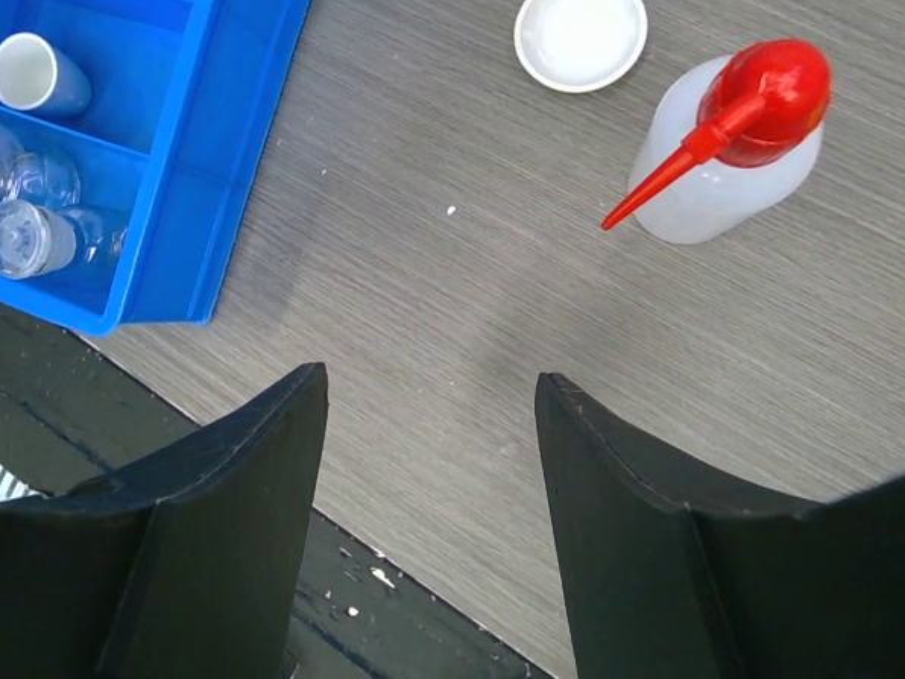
(1) If the white cup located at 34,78 were packed so it is in the same image column as the red-capped squeeze bottle located at 732,143, would that mean pushing it right?
(A) yes
(B) no
Solution: A
(2) If the red-capped squeeze bottle located at 732,143 is going to bump into the white cup by moving sideways, it has to move which way in the picture, right or left?
(A) left
(B) right
Solution: A
